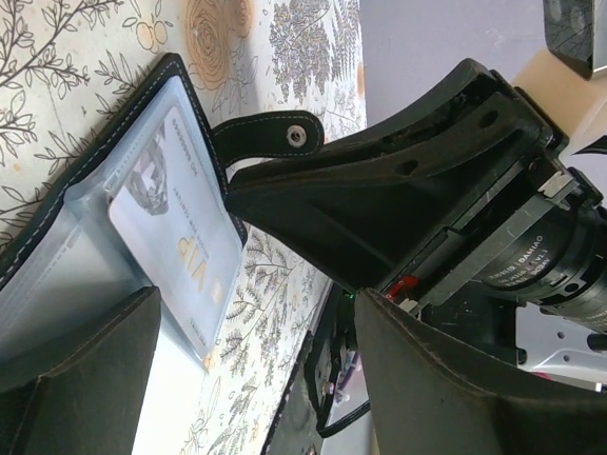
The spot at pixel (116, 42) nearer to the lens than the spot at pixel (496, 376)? no
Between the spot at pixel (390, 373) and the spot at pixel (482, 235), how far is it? 3.8 in
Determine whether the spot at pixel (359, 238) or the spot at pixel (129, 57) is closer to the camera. the spot at pixel (129, 57)
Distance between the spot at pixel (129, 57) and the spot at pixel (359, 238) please 4.7 in
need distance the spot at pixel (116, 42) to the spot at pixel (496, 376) 5.6 in
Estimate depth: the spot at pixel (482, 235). 7.4 in
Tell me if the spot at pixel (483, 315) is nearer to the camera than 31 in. yes
